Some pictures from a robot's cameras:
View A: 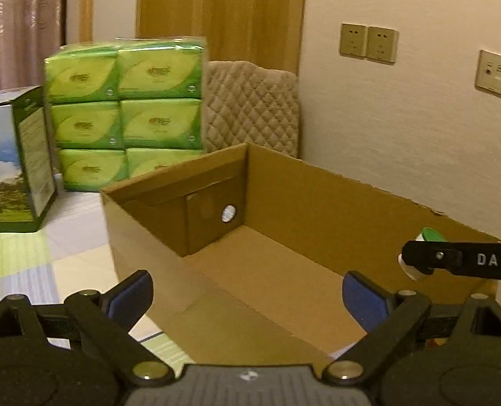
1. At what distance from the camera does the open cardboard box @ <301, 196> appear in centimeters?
Approximately 40.5 cm.
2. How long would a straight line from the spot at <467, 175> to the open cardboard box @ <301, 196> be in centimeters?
Approximately 50.8 cm.
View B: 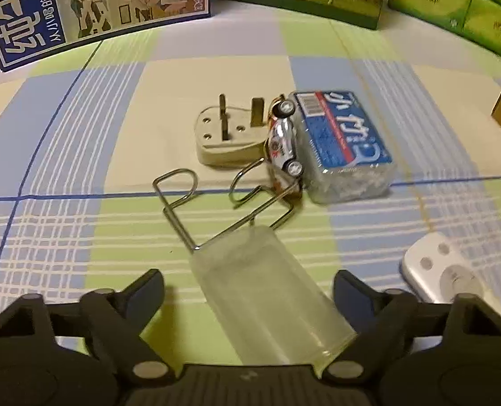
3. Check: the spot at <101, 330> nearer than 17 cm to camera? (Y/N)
Y.
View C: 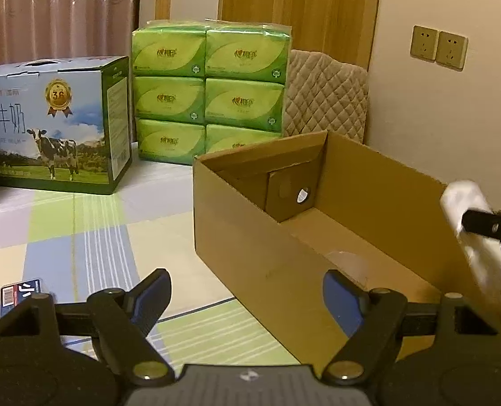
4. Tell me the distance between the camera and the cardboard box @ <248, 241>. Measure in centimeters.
Approximately 28.8 cm.
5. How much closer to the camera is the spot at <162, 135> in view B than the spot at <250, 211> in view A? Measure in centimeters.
23.6 cm.
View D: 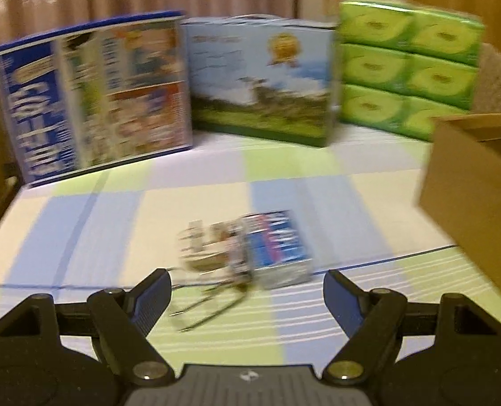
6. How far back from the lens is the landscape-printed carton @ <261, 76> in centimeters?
Approximately 50.3 cm.
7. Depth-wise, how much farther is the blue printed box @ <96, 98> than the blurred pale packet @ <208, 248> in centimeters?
Approximately 9.4 cm.
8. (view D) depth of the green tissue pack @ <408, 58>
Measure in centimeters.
Approximately 50.1 cm.
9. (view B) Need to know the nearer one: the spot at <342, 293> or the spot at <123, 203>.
The spot at <342, 293>.
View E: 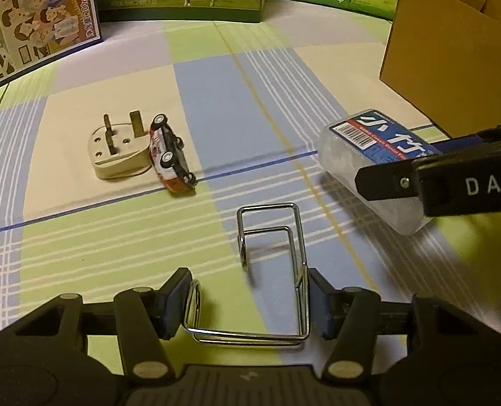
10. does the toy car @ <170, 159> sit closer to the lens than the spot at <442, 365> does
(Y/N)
N.
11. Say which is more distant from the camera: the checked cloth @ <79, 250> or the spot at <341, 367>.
The checked cloth @ <79, 250>.
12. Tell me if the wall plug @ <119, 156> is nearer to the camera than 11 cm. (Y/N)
N.
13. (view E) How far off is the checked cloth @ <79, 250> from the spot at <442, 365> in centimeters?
Approximately 20.9 cm.
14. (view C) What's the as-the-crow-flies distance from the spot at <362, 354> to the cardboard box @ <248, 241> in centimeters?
Approximately 22.4 cm.
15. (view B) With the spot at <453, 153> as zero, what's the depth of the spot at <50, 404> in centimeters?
Approximately -19.9 cm.
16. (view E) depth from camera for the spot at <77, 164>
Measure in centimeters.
Approximately 24.4 cm.
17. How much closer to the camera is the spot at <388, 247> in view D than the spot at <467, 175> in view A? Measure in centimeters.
30.0 cm.
